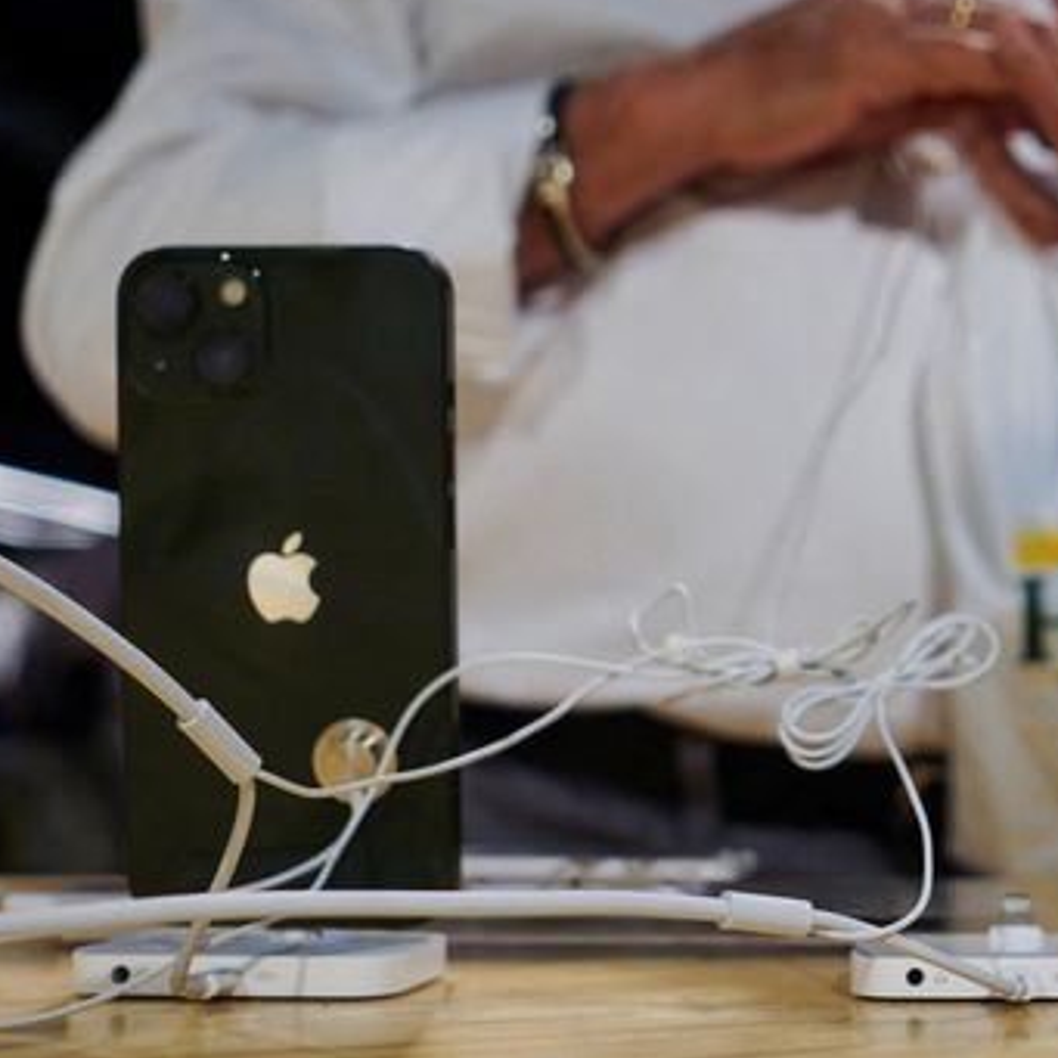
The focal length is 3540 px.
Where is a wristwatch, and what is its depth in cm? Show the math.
Pixel: (560, 184)
Endpoints: (547, 91), (575, 274)
Size in pixels = sqrt((575 - 547)^2 + (274 - 91)^2) = 185 px
True size ≈ 8.5 cm
Depth = focal length * true size / size in pixels = 3540 * 8.5 / 185 = 162.6 cm
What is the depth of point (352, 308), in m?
1.25
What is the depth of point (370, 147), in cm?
160.6
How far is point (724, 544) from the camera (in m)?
1.65
